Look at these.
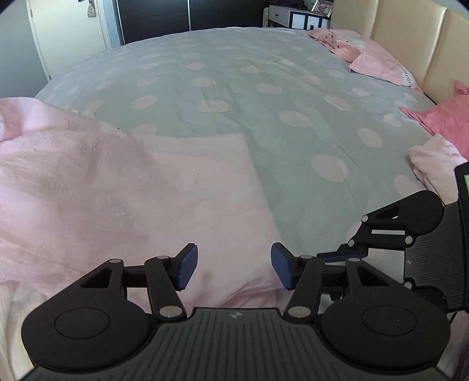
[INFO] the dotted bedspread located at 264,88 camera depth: 20.8 in
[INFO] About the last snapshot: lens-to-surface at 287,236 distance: 11.1 in
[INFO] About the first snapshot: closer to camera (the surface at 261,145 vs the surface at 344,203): the surface at 344,203
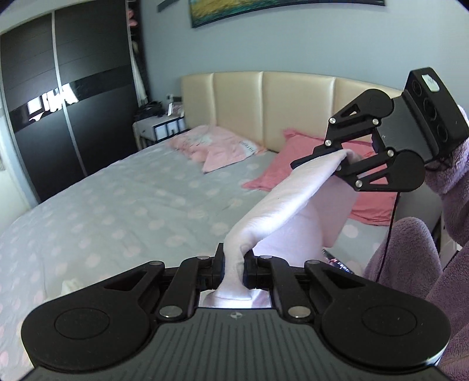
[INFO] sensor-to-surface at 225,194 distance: 41.8 in
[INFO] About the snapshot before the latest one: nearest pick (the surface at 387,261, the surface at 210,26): the surface at 387,261
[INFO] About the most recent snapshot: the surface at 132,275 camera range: 3.3 in
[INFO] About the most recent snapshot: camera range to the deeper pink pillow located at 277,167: 42.8 in
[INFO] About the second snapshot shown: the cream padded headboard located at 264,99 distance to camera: 49.4 in
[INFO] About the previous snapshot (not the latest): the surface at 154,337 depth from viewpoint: 1.9 in
